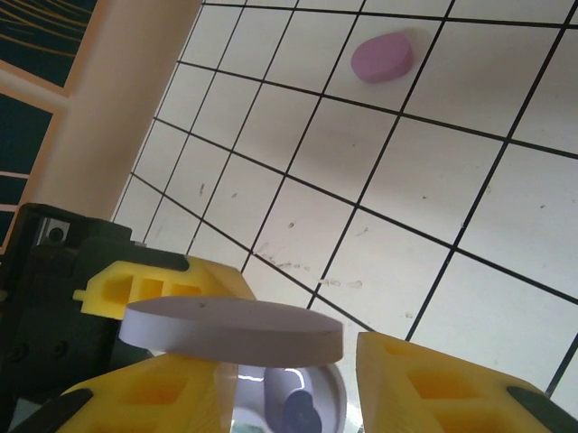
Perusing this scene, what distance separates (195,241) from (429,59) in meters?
0.35

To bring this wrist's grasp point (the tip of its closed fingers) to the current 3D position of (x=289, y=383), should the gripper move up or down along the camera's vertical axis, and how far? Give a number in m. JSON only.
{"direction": "down", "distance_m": 0.018}

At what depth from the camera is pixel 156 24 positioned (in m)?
0.61

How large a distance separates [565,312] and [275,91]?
0.37 meters

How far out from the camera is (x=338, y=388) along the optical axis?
0.11m

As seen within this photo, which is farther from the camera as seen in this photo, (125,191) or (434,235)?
(125,191)

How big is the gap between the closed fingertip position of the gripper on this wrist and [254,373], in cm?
2.9

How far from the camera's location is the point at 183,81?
564 millimetres

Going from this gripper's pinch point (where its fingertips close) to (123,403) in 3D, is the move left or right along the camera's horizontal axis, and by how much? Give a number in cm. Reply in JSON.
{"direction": "left", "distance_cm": 3.0}

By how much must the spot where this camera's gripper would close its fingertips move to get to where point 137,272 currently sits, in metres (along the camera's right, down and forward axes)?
(-0.054, -0.016, 0.029)

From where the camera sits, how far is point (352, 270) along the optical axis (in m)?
0.35

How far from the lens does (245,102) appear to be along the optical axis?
0.48m

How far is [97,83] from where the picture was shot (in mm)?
579

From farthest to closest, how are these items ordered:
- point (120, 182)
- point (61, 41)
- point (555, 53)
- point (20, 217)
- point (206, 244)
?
point (120, 182)
point (61, 41)
point (206, 244)
point (555, 53)
point (20, 217)

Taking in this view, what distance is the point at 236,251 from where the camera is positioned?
43.8cm

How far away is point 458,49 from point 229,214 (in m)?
0.31

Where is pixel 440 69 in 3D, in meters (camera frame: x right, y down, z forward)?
(0.144, -0.144, 0.337)

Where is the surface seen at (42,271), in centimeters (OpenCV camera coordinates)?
(-8.7, 1.8, 12.5)

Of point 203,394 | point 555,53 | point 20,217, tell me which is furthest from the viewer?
point 555,53

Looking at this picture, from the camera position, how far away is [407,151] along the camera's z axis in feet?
1.12

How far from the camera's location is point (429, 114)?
1.101ft

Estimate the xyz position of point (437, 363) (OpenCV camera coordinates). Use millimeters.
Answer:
(30, 29, 71)

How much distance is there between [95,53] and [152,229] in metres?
0.30

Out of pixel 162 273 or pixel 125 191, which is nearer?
pixel 162 273

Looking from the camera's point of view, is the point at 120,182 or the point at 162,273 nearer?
the point at 162,273

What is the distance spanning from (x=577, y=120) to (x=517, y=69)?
0.07 m

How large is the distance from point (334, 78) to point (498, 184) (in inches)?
8.25
